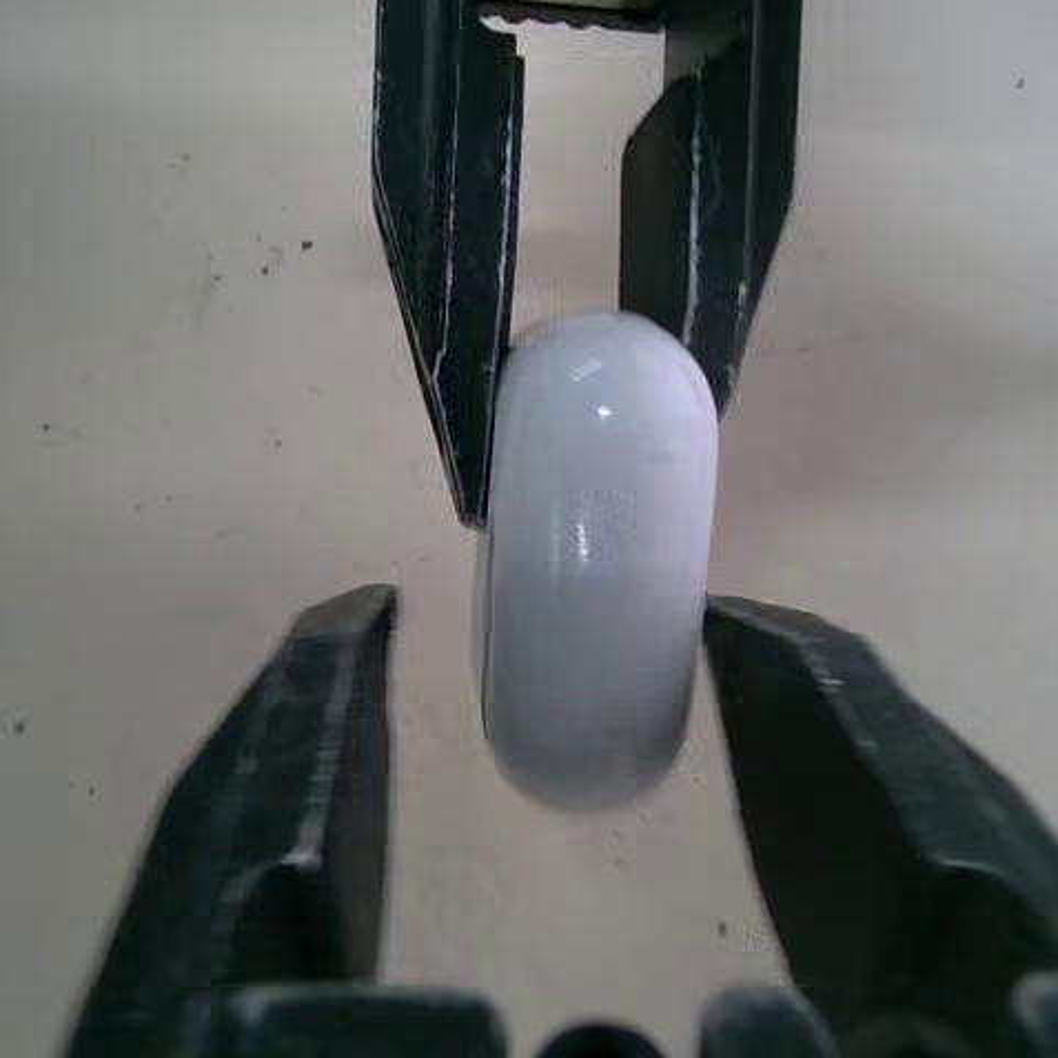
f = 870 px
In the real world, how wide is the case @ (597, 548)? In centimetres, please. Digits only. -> 2.2
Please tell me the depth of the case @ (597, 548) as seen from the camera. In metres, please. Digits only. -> 0.082
